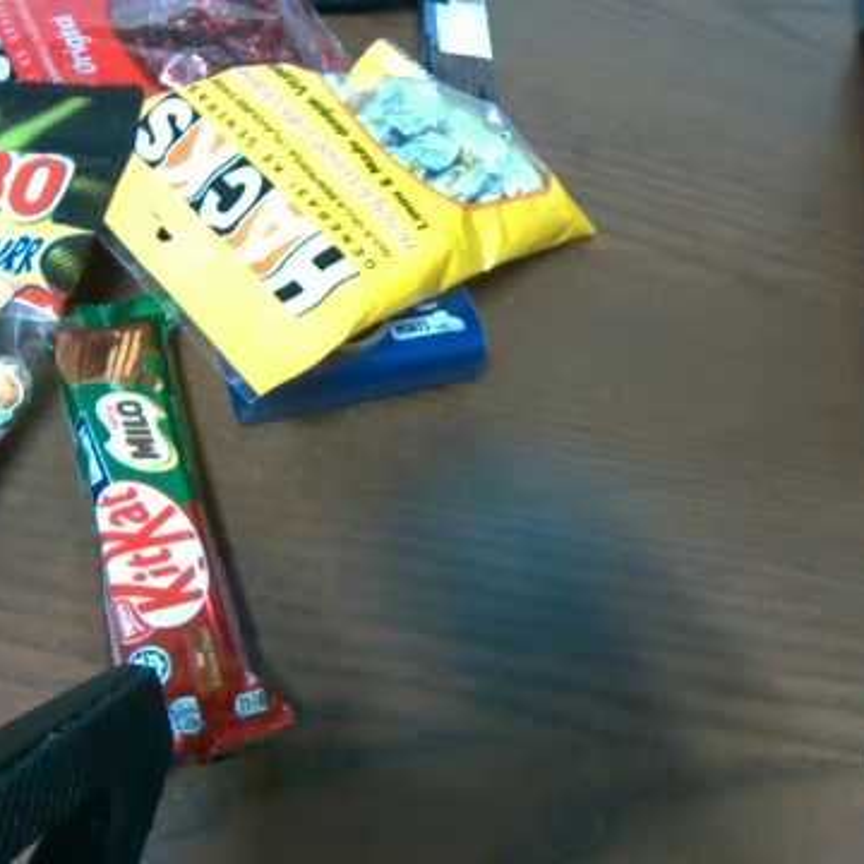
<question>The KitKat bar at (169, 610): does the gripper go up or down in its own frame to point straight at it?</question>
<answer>down</answer>
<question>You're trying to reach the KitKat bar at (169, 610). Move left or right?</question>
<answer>left</answer>
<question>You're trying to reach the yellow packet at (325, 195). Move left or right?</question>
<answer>left</answer>
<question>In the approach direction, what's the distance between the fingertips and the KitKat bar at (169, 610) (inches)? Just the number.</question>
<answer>2.8</answer>
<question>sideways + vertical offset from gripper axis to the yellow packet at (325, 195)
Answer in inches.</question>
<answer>2.1 left, 1.4 up</answer>
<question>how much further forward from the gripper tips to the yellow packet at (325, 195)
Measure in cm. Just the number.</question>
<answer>15.4</answer>
